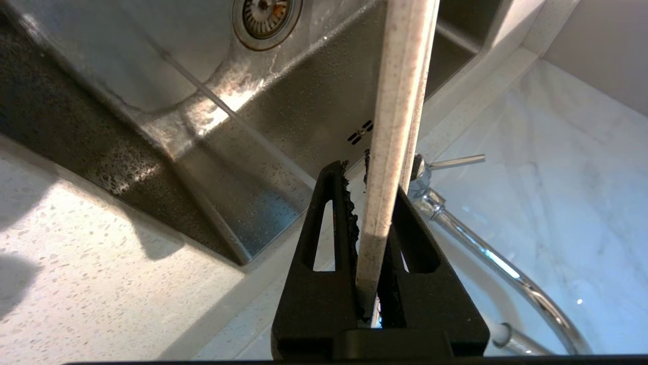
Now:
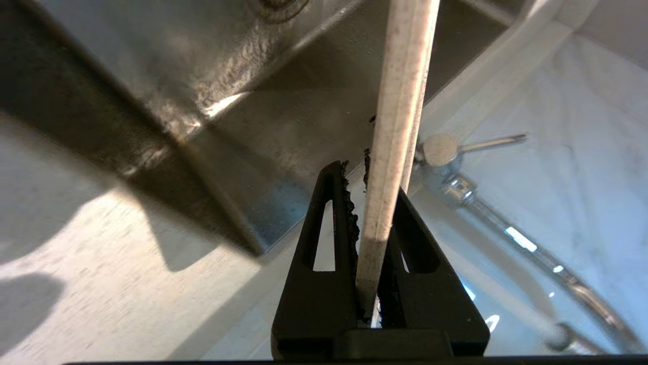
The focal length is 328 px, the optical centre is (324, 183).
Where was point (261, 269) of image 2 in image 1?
[245, 277]
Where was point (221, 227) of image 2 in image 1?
[207, 238]
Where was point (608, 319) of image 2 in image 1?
[559, 319]
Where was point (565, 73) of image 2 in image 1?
[531, 95]
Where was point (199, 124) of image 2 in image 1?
[191, 142]
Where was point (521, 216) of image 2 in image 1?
[486, 228]
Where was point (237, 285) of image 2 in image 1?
[222, 291]
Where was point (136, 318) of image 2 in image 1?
[129, 319]
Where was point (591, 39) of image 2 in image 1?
[555, 64]
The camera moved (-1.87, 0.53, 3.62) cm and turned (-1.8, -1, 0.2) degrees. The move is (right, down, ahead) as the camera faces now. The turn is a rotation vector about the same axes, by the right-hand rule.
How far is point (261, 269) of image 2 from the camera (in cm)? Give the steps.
Match in image 1: (245, 277)
Lens distortion: small
With the camera's turn undone = (245, 277) rotated by (1.8, 1, -0.2) degrees = (252, 266)
Parallax in x = 252 - 261 = -9 px, too small to triangulate
Depth ~ 37.4 cm
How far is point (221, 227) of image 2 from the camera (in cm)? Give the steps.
Match in image 1: (207, 238)
Lens distortion: small
With the camera's turn undone = (207, 238) rotated by (1.8, 1, -0.2) degrees = (214, 228)
Parallax in x = 214 - 221 = -7 px, too small to triangulate
Depth ~ 31.1 cm
